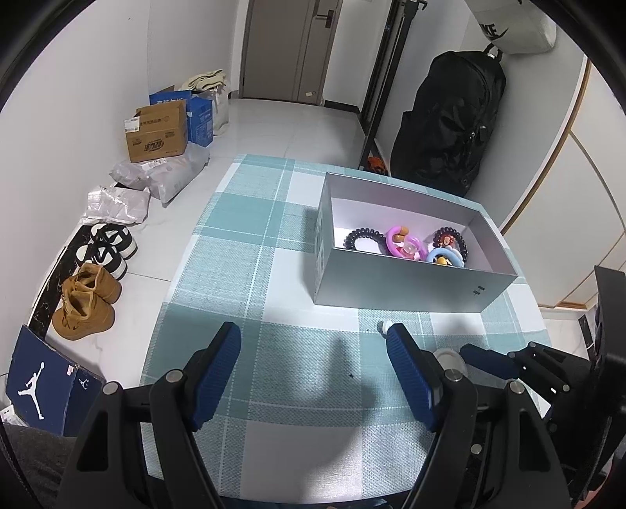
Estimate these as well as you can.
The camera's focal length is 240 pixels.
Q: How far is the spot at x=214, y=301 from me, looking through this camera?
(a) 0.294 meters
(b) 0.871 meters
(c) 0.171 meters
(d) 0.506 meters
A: c
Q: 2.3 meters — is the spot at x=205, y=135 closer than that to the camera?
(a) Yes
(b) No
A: a
